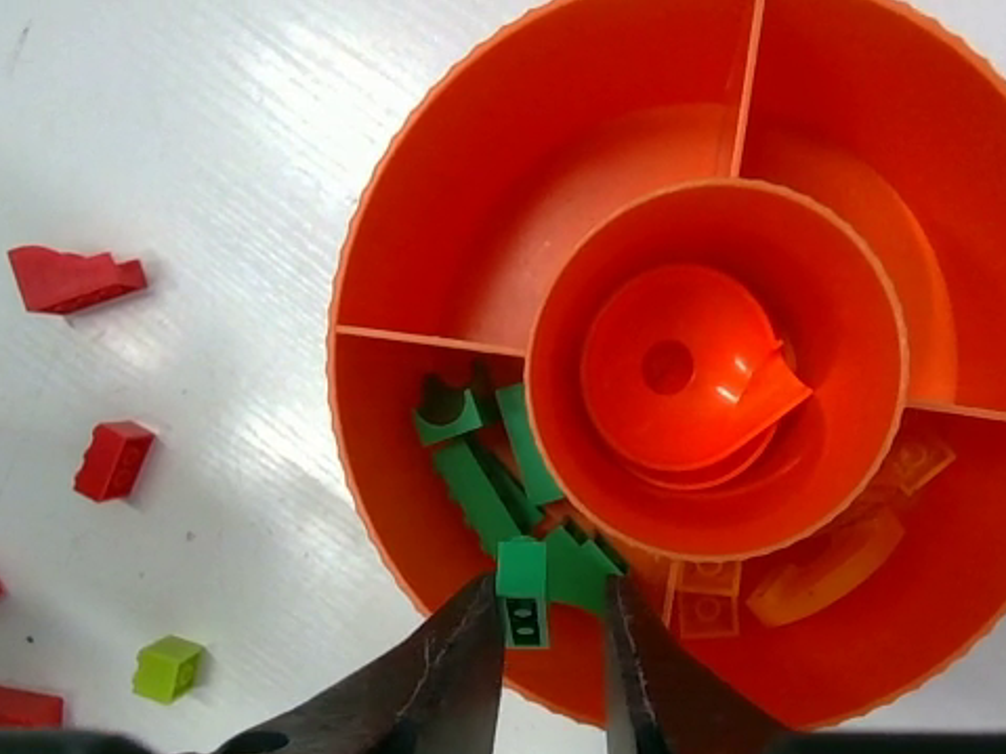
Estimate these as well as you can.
Question: To end up at the round orange plastic bowl at (803, 160), should the small dark green plastic brick at (536, 490) be nudged left or right?
Answer: right

Question: Moving the small green lego at (169, 664) horizontally to reach the small dark green plastic brick at (536, 490): right or left?
Answer: right

Question: Compared with the small dark green plastic brick at (536, 490), is the small green lego at (169, 664) down or up in the picture?
Answer: down

Question: In image coordinates, must the small dark green plastic brick at (536, 490) move up or down to reach the round orange plastic bowl at (803, 160)?
Answer: up

Question: Hey, quick question: would the small green lego at (169, 664) be narrow enough for the gripper if the fingers open to 8mm? Return a boolean.
Answer: false

